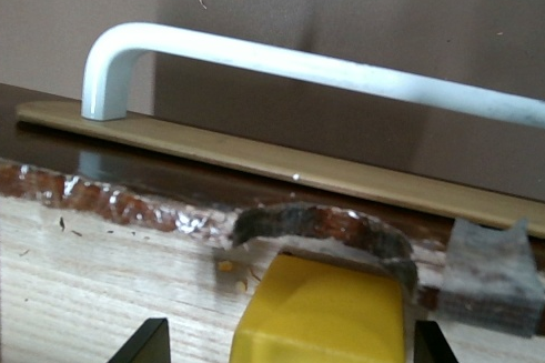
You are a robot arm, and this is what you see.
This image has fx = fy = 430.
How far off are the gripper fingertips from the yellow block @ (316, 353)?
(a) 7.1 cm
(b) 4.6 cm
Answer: (b) 4.6 cm
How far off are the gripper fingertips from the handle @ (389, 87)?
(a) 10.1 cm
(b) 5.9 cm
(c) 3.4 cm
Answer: (a) 10.1 cm
